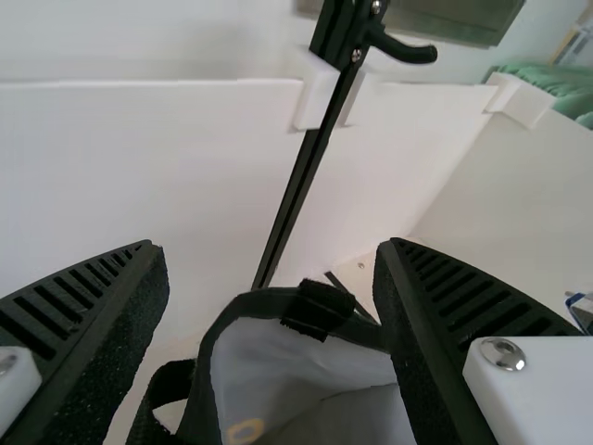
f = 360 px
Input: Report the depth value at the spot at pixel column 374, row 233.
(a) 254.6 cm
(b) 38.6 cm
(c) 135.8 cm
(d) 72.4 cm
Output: d
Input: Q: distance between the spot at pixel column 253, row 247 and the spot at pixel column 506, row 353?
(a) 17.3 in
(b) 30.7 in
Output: a
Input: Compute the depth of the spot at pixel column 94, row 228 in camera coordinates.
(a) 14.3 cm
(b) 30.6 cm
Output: b
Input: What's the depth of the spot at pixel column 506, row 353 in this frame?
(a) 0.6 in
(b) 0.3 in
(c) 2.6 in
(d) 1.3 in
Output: c
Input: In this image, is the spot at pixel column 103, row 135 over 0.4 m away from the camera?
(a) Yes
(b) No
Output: b
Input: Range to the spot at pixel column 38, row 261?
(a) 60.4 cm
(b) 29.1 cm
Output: b
